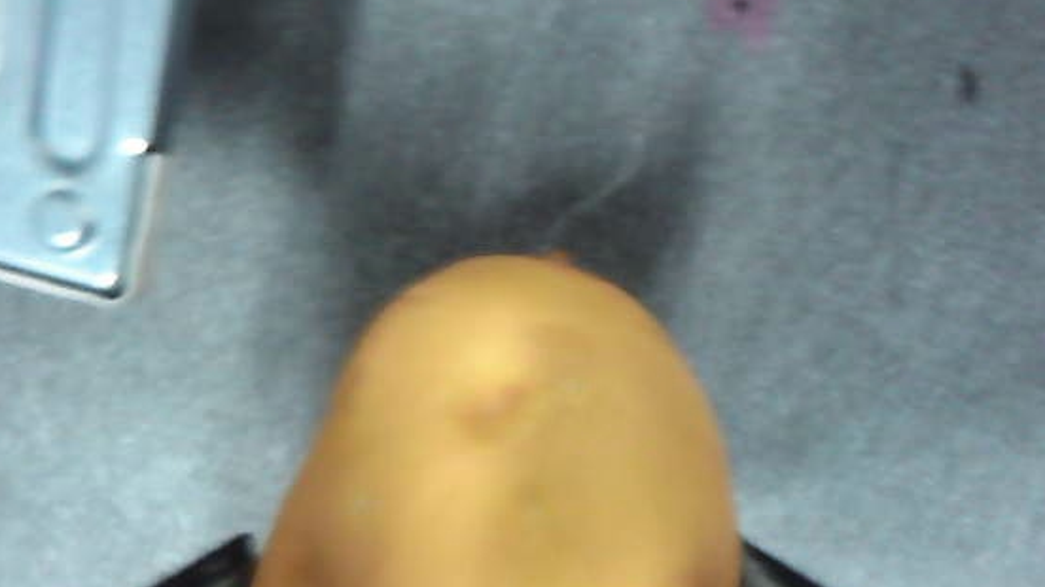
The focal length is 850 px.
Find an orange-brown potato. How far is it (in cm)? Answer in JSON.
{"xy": [504, 529], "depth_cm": 9.7}
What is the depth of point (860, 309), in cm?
14.6
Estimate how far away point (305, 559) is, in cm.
10.6
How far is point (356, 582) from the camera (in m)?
0.100
